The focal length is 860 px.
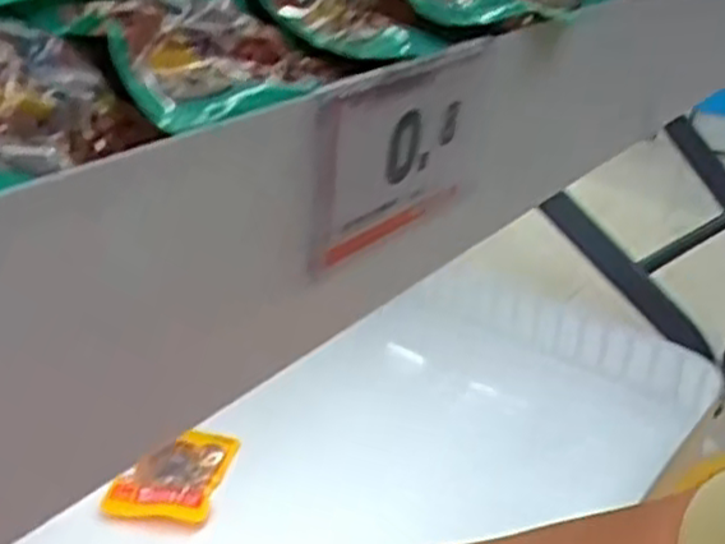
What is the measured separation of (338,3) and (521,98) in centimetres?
9.6

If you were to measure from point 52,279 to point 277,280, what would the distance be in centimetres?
8.4

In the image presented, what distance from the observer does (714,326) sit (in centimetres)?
105.9

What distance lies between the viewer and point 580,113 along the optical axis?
42.4 centimetres

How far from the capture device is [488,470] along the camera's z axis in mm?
897

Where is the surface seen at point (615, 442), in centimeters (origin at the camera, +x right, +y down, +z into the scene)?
(25.6, 17.2, 87.0)

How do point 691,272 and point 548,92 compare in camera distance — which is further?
point 691,272

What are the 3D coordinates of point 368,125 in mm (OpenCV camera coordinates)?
(2, -46, 274)

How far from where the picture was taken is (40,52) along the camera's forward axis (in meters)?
0.25

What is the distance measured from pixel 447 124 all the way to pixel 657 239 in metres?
1.29

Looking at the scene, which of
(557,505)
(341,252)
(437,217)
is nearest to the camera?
(341,252)

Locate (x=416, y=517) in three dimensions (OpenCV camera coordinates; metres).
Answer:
(0.057, 0.258, 0.907)

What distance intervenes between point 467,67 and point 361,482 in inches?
25.10

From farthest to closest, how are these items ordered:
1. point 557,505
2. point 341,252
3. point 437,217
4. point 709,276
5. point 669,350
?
point 709,276 > point 557,505 > point 669,350 > point 437,217 > point 341,252

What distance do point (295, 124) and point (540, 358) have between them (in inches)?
27.10

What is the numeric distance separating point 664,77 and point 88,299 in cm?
39.2

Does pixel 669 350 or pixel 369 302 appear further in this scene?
pixel 669 350

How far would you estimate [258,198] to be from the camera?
25.5cm

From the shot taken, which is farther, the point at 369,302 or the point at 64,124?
the point at 369,302

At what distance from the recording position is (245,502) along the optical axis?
0.85 meters

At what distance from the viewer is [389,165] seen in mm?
294

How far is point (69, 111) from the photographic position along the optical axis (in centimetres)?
23.4

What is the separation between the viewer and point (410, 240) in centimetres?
31.7
